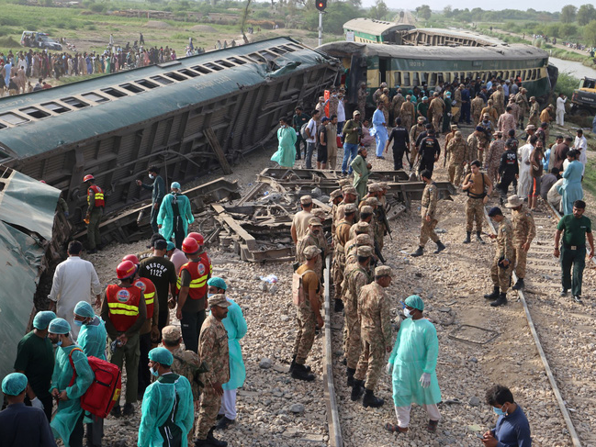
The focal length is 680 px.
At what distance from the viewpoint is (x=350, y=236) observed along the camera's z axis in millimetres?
9424

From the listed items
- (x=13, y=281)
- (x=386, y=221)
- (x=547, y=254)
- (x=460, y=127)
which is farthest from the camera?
(x=460, y=127)

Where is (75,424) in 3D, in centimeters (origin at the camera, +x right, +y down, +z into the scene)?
(-196, 177, 601)

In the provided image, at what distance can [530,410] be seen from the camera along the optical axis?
807 cm

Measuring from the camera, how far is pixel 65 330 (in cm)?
585

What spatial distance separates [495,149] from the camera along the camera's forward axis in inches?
624

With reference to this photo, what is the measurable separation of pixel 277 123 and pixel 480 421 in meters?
14.2

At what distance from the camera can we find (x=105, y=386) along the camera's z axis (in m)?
5.93

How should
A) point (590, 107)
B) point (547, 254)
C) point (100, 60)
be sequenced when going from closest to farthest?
point (547, 254) < point (590, 107) < point (100, 60)

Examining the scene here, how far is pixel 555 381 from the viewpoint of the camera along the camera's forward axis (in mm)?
8581

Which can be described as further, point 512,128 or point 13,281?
point 512,128

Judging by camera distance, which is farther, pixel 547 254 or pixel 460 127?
pixel 460 127

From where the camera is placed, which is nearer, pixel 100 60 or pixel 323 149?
pixel 323 149

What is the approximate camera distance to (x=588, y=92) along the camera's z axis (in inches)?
1281

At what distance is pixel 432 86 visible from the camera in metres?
25.5

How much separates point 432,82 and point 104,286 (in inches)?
702

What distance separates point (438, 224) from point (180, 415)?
1069cm

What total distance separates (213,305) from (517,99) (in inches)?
661

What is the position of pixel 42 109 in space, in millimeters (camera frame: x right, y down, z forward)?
(-5033, -2245, 13451)

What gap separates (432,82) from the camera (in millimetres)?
25597

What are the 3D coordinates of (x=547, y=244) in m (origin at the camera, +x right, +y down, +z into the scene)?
(5.07, 0.43, 13.75)

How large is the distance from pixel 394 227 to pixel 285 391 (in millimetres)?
7368

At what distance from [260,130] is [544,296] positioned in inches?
426
